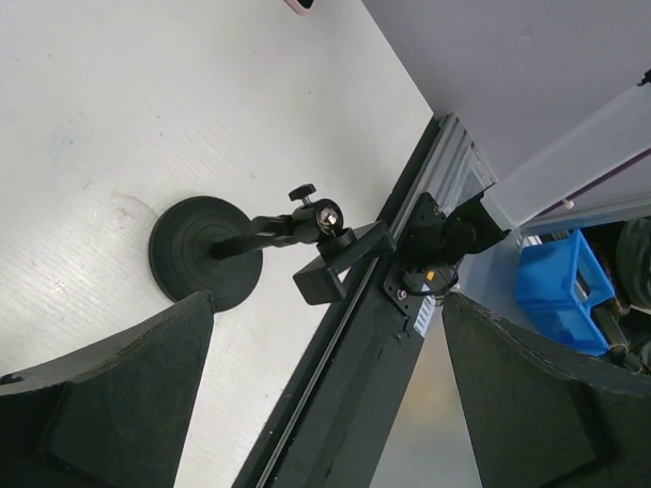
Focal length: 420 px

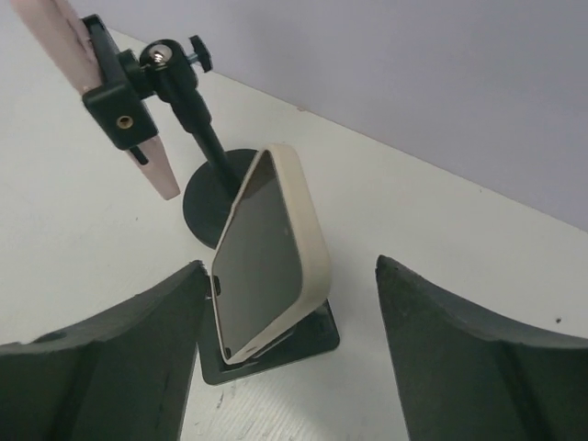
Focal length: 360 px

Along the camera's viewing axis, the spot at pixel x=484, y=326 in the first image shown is 0.109 m out.
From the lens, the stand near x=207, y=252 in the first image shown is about 0.388 m away.
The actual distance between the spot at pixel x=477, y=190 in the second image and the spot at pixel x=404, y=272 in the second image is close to 0.264 m.
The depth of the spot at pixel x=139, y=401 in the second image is 0.085 m.
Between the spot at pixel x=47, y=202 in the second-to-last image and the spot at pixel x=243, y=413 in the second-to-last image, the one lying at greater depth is the spot at pixel x=243, y=413 in the second-to-last image.
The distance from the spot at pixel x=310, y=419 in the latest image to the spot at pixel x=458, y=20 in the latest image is 0.303 m.
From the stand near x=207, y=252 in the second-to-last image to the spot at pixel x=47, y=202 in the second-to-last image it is 0.130 m.
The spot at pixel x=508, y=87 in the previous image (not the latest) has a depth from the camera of 0.692 m.
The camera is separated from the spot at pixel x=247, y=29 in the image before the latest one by 0.484 m.
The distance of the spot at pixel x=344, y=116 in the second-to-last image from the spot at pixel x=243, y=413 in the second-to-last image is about 0.392 m.
